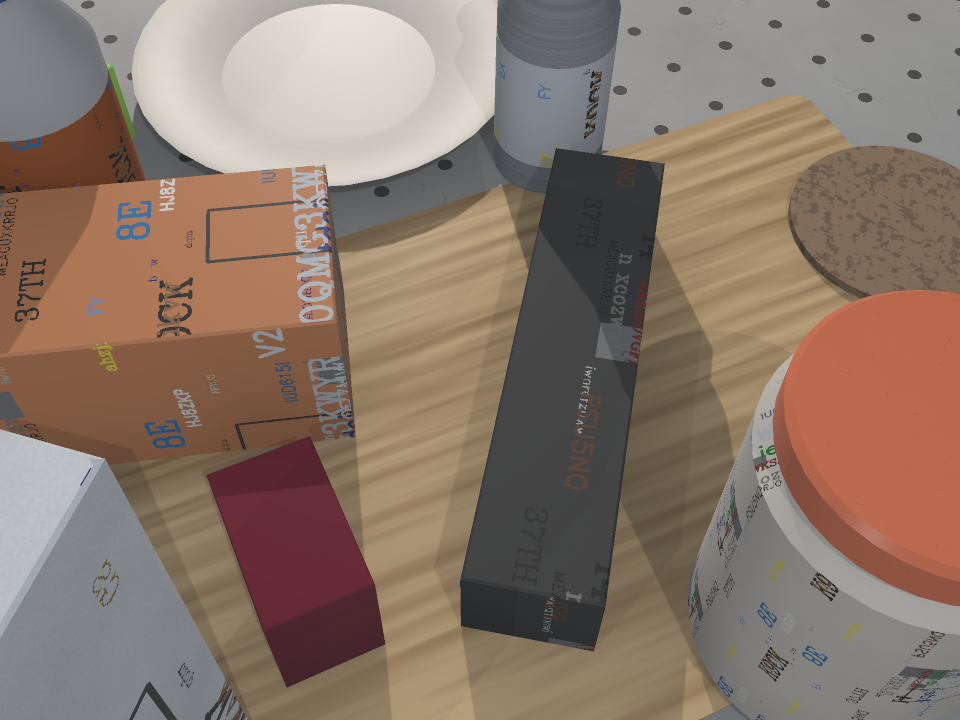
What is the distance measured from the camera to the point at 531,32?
0.389 metres

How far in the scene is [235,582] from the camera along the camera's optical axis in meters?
0.348

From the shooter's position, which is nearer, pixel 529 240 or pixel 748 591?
pixel 748 591

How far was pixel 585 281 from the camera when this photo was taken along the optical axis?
375mm

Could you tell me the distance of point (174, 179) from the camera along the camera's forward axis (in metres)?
0.359

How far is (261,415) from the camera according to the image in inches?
14.18

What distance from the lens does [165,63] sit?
18.91 inches

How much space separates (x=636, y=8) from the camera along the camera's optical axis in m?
0.527

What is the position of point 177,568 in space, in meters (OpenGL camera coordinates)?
(-0.099, -0.069, -0.350)

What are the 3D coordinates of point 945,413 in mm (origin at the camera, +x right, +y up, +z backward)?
(107, -12, -244)

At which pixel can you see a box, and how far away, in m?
[565, 408], 0.344 m

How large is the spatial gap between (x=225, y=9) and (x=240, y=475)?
0.281 metres

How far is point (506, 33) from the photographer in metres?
0.399

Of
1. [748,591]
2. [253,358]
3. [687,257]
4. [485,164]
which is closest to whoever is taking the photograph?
[748,591]

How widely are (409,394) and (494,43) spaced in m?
0.189

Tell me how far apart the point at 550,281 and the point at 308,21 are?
0.723 ft

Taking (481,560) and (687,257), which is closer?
(481,560)

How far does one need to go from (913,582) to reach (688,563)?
12.8 centimetres
